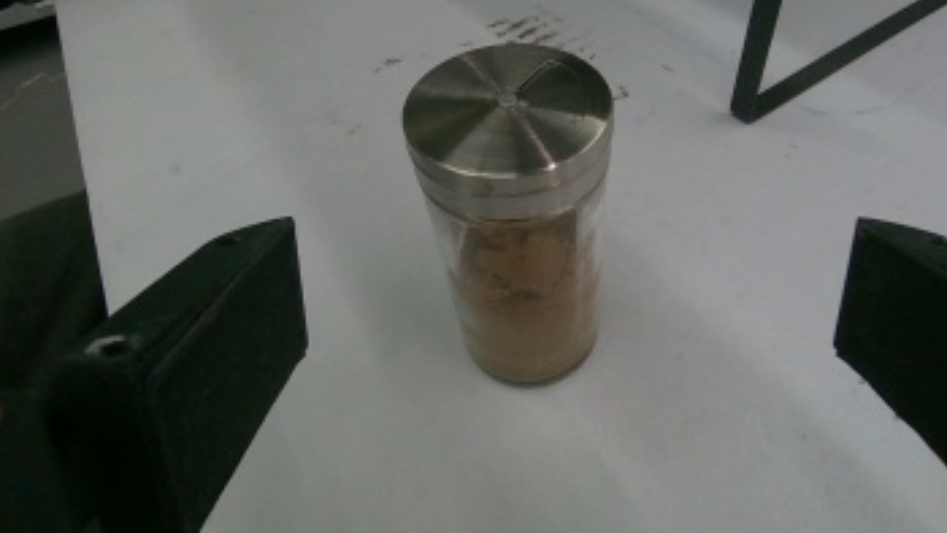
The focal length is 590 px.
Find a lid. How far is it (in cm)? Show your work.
Location: (507, 112)
Endpoints: (404, 131), (610, 131)
Apparent span = 610 - 404 = 206 px
Real span ~ 4.6 cm
Distance from the camera = focal length * real span / apparent span = 590 * 4.6 / 206 = 13.2 cm
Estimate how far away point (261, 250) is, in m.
0.082
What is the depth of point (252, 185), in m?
0.272
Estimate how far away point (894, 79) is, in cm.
28.5
